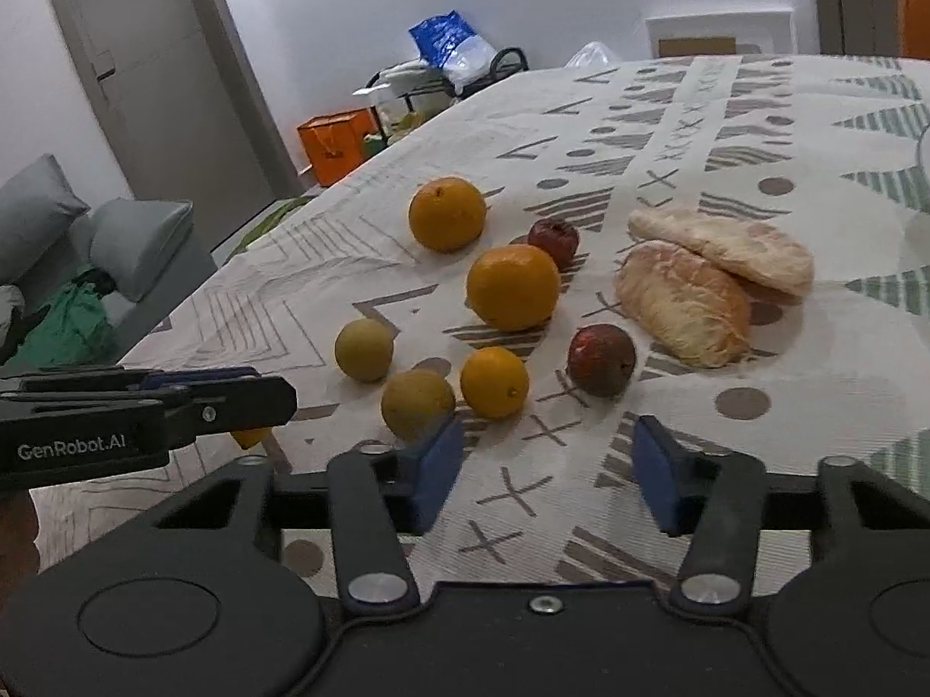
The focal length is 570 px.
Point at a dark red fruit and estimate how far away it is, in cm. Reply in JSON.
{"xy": [603, 351], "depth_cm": 18.8}
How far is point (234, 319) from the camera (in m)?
0.311
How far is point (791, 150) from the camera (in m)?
0.291
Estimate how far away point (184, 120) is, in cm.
217.9
